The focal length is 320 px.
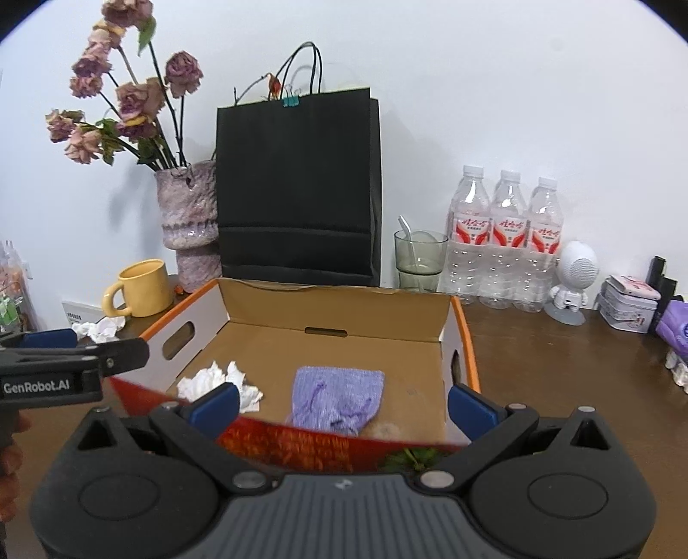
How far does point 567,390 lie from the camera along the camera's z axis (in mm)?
310

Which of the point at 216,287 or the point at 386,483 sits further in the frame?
the point at 216,287

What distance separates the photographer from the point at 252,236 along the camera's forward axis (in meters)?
0.48

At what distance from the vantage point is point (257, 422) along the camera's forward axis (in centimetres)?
20.6

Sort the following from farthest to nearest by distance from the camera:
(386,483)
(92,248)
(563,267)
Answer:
(92,248)
(563,267)
(386,483)

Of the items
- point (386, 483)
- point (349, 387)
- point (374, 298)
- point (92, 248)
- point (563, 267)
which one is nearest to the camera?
point (386, 483)

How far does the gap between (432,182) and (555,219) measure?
211mm

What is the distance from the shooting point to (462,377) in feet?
0.88

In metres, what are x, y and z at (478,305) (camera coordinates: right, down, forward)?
(0.224, -0.007, 0.506)

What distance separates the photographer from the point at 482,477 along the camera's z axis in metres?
0.05

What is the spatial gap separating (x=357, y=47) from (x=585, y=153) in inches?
16.59

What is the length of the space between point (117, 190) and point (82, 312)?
1.805ft

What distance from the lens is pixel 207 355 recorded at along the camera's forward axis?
386 millimetres

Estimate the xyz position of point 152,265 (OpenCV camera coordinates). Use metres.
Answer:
(-0.362, -0.085, 0.523)

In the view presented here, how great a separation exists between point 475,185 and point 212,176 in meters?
0.43

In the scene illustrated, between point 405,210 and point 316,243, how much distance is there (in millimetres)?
171

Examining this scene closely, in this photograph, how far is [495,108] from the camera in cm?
39.2

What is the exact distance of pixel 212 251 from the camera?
543 millimetres

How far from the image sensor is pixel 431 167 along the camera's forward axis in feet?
1.54

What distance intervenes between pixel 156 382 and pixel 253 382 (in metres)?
0.11

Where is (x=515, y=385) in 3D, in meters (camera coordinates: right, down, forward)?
(0.199, 0.087, 0.329)

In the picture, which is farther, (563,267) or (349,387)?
(563,267)

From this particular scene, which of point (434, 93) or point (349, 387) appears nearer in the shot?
point (349, 387)
